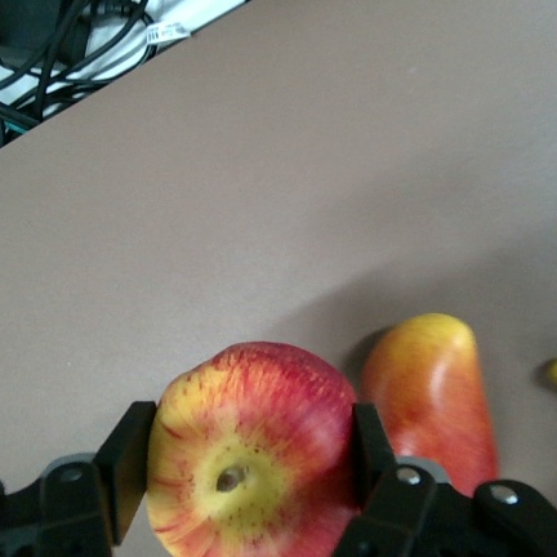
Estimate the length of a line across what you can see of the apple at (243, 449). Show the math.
Physical size ≈ 5.5 cm
Endpoints: (150, 449), (348, 449)
Size in the image = 348 - 150 = 198 px
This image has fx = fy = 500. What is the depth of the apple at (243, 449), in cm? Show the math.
Distance = focal length × physical size / size in the image = 500 × 5.5 / 198 = 13.9 cm
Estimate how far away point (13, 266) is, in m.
0.32
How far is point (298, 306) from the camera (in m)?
0.30
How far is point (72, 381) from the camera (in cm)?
31.2
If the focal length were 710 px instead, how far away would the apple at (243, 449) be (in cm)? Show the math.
Distance = focal length × physical size / size in the image = 710 × 5.5 / 198 = 19.7 cm
